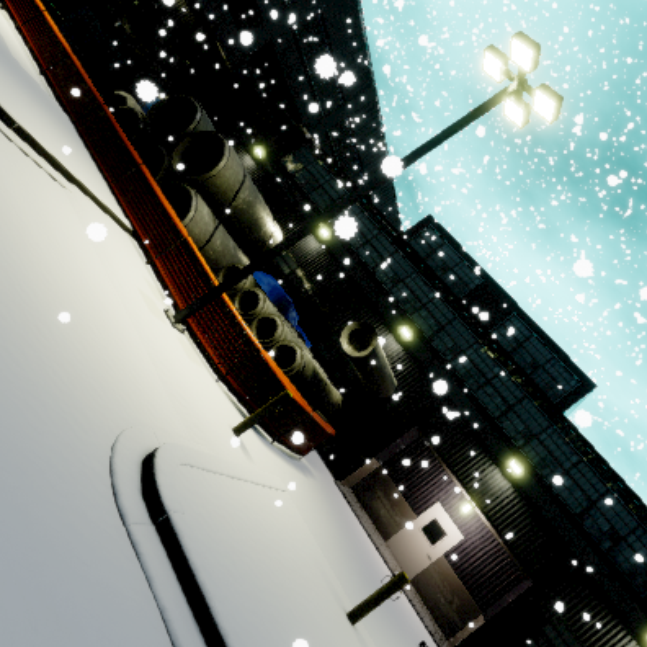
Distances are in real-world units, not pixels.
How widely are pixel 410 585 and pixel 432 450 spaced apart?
4656mm

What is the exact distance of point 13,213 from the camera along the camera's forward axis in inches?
305

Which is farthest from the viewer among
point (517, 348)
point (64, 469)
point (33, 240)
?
point (517, 348)

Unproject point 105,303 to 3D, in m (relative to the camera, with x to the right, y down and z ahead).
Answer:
(-3.60, -0.36, 8.88)

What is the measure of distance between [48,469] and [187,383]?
5.10 m

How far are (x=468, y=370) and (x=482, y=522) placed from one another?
18.1 feet

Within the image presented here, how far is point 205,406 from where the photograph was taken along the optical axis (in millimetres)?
9869

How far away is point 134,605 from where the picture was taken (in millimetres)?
4542

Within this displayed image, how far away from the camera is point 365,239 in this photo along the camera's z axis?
22.4m

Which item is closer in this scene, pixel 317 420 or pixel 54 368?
pixel 54 368

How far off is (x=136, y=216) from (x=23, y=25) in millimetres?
10483

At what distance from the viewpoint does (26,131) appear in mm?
10299

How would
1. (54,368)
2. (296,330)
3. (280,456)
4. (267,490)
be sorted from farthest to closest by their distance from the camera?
(296,330)
(280,456)
(267,490)
(54,368)

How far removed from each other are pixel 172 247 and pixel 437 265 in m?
14.6

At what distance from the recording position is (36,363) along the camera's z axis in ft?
18.5

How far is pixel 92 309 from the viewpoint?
8.12 metres

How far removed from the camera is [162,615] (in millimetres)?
4774

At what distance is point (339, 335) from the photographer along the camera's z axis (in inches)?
830

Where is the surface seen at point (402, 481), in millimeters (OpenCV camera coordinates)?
(3093, 6020, 20272)

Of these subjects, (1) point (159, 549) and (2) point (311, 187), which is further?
(2) point (311, 187)

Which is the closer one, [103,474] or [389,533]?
[103,474]

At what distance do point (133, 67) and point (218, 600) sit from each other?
85.2 feet

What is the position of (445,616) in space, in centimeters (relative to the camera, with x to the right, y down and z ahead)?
(425, 1009, 1835)
